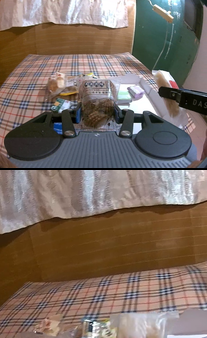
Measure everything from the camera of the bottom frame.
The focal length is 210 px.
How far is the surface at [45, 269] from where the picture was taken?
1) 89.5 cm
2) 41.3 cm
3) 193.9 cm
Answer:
1)
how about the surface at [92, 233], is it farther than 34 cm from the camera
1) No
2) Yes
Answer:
2)
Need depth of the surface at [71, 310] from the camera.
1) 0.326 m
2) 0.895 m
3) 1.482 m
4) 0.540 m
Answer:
4)
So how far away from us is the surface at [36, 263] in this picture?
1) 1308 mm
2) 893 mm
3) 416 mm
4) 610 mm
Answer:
2)
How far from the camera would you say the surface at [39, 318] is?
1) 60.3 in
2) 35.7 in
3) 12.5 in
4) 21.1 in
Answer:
4)
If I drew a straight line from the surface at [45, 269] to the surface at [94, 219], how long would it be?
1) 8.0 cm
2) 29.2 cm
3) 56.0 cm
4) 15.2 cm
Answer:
2)
